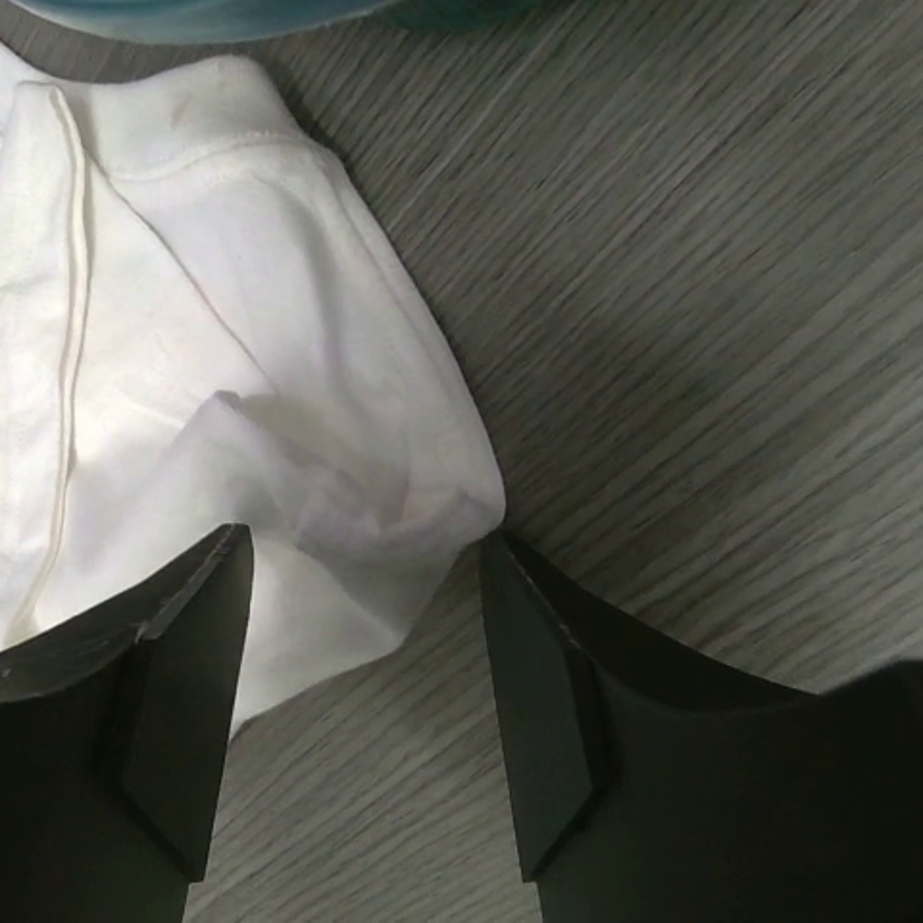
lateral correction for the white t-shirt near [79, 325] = Left.
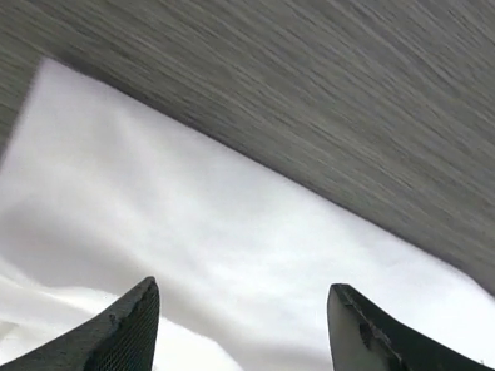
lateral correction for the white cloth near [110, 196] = Left.
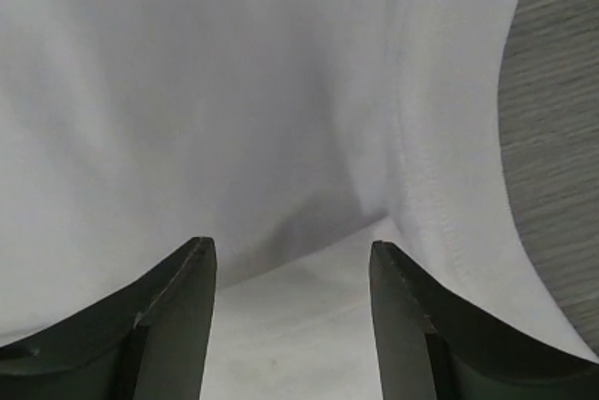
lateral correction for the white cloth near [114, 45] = Left.
